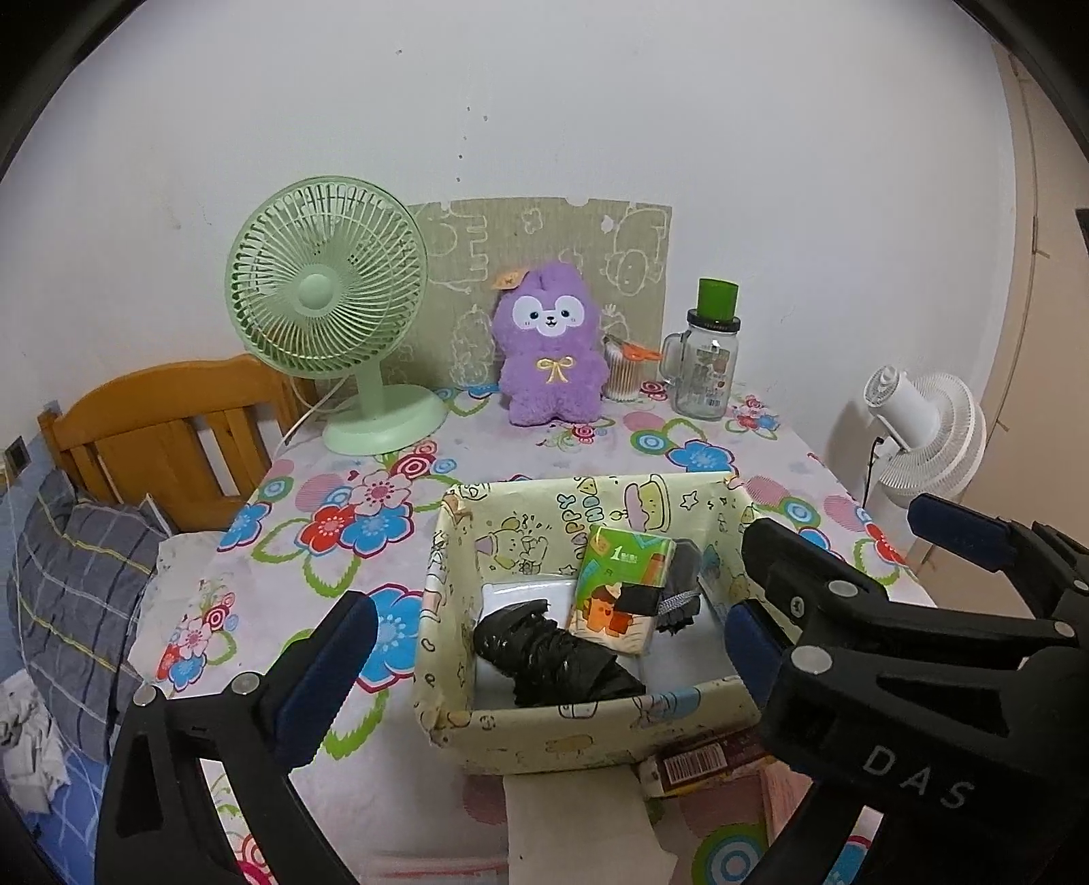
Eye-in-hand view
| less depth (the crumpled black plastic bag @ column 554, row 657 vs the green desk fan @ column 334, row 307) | The crumpled black plastic bag |
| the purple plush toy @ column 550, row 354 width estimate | 14 cm |
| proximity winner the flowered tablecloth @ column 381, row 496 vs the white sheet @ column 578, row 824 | The white sheet |
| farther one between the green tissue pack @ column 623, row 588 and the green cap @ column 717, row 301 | The green cap |
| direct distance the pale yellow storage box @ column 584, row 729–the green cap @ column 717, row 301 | 49 cm |
